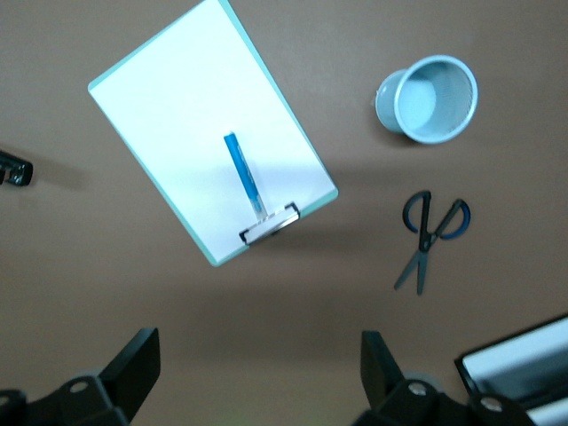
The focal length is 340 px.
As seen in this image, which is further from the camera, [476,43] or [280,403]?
[280,403]

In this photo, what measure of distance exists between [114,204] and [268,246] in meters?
0.236

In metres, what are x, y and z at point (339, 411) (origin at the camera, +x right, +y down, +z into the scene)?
(0.093, 0.346, 0.599)

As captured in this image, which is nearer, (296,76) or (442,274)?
(296,76)

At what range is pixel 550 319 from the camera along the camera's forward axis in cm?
54.1

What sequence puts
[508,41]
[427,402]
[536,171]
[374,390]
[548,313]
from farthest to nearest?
1. [548,313]
2. [536,171]
3. [508,41]
4. [374,390]
5. [427,402]

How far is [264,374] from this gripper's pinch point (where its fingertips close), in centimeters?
47.0

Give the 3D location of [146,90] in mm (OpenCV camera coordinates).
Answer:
(-188, -169, 462)

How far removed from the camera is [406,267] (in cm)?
52.4

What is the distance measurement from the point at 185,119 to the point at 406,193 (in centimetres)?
32.9

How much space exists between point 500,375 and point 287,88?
55.4 centimetres

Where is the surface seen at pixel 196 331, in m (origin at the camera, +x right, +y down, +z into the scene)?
(-0.147, 0.192, 0.561)

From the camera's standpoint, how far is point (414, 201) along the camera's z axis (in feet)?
1.627

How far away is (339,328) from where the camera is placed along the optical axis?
0.556 metres

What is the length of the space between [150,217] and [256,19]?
1.023ft

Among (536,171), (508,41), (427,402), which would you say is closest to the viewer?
(427,402)

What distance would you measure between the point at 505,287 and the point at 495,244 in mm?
77

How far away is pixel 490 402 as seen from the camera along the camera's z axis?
3.80 inches

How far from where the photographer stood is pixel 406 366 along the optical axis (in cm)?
57.2

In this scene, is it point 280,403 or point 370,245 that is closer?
point 370,245

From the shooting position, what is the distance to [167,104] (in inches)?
18.34

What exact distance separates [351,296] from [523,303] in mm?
272

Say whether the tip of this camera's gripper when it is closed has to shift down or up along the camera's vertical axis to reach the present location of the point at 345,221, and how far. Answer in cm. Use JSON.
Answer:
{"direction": "up", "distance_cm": 5.0}

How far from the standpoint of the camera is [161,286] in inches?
21.29

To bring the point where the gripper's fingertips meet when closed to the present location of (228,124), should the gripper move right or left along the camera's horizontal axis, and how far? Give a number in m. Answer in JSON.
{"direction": "left", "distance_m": 0.068}

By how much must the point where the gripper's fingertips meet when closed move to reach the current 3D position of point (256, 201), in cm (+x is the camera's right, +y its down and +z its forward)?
(-3.2, -7.8, 32.9)

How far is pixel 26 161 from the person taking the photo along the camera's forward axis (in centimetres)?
48.9
